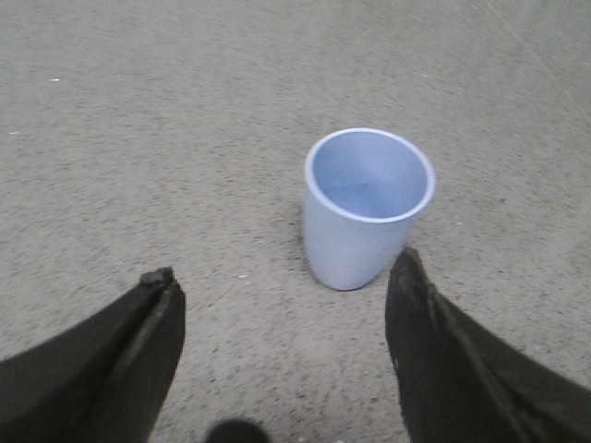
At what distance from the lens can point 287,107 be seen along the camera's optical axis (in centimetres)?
48.1

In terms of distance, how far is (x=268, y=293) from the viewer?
1.115 feet

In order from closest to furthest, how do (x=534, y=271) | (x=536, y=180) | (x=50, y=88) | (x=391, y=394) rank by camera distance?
1. (x=391, y=394)
2. (x=534, y=271)
3. (x=536, y=180)
4. (x=50, y=88)

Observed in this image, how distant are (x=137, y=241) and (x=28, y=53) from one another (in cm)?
30.2

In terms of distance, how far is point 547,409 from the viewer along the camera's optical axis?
0.06m

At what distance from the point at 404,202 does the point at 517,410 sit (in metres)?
0.24

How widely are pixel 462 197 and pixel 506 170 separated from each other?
0.06 metres

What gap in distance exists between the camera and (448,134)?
0.47m

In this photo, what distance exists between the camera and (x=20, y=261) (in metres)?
0.34

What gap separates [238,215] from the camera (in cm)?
38.5

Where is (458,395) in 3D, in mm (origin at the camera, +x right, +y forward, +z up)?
(29, 81, -34)

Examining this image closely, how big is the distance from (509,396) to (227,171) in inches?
14.33

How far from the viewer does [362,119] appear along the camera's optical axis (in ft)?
1.56

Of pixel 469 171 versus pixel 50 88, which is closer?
pixel 469 171

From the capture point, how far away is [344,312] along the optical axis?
1.094 feet

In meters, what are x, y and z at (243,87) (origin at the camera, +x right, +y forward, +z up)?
(-0.058, 0.498, 0.125)

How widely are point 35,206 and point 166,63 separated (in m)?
0.22

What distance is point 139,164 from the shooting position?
0.41 meters

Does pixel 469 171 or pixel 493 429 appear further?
pixel 469 171

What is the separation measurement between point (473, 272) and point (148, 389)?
320mm

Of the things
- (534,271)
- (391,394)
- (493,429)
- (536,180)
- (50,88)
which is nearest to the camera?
(493,429)

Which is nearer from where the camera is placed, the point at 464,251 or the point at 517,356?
the point at 517,356

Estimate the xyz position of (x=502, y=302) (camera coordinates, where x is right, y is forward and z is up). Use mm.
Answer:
(157, 347, -77)
